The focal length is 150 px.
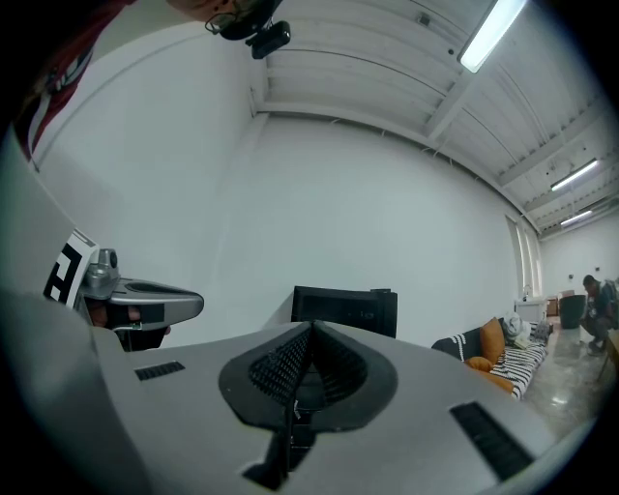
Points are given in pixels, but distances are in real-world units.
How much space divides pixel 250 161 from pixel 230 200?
0.448 metres

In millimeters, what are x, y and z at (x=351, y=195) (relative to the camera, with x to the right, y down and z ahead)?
(348, -447, 1203)

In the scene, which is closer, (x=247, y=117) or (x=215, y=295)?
(x=215, y=295)

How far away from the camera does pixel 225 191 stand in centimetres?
105.4

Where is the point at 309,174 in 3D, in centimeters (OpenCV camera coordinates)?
(-1.3, -64.4, 121.2)

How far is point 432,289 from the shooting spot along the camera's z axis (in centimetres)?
106.3

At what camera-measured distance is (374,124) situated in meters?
1.368

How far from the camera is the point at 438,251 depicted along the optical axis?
115.9 centimetres

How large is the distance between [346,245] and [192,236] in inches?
42.57

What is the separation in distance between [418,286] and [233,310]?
1452 millimetres

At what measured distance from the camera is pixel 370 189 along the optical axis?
1243 millimetres

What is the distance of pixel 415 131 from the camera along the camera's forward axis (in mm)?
1347

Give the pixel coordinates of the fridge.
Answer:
(343, 309)

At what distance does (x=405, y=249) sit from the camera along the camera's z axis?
1129 mm

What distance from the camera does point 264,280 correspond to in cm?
95.2

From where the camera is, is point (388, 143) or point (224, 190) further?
point (388, 143)

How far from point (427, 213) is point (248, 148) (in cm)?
189.9
